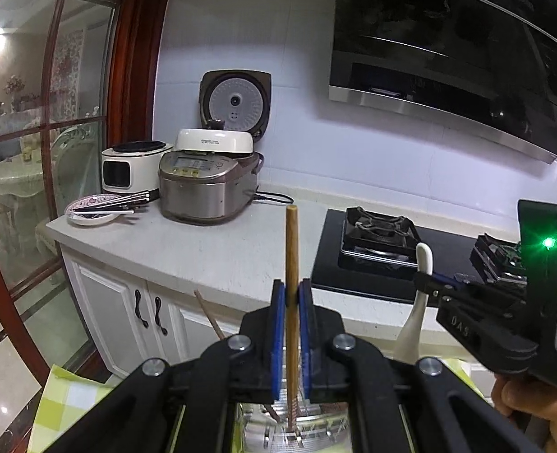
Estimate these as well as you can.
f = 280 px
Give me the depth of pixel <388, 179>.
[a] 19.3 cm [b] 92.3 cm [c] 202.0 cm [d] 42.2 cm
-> b
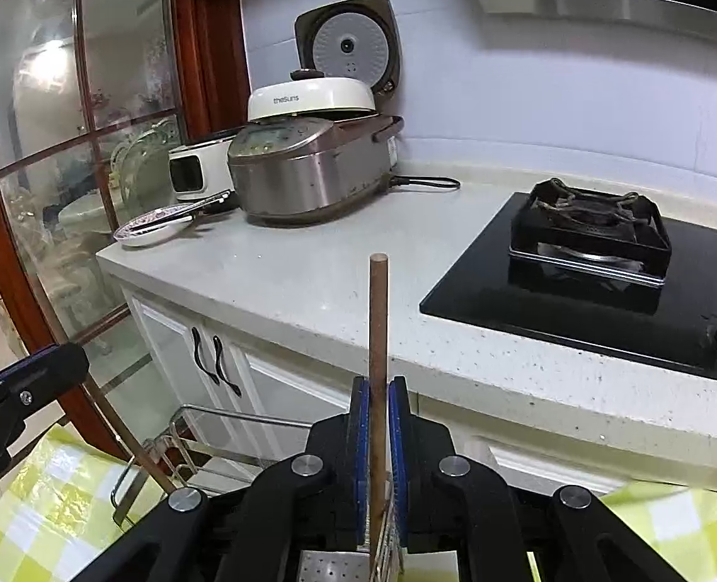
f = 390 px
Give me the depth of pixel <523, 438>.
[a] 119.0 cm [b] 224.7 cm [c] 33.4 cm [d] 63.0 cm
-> c
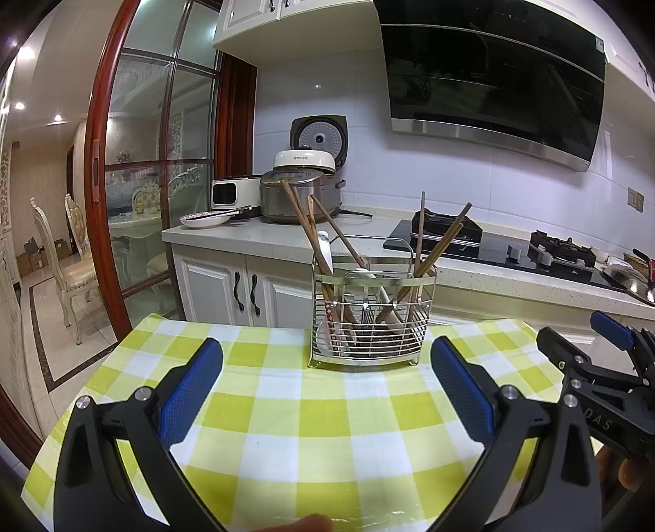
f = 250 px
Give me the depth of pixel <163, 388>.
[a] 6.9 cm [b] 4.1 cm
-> a
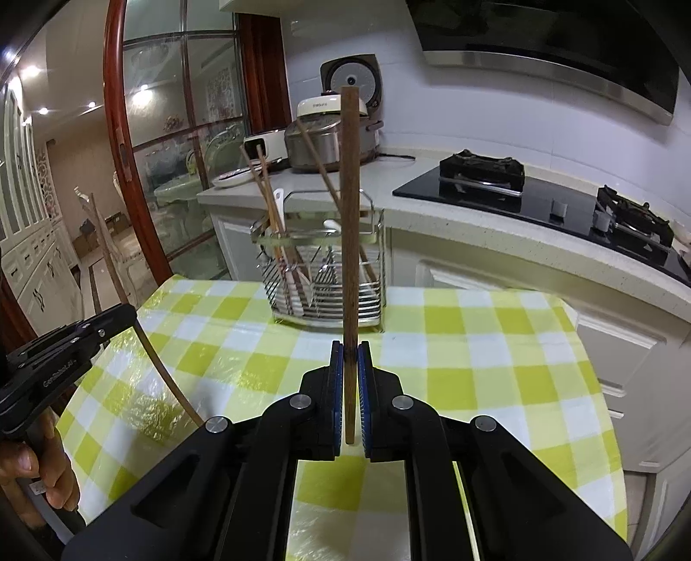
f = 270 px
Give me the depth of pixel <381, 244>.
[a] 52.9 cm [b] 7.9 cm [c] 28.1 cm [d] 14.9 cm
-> c
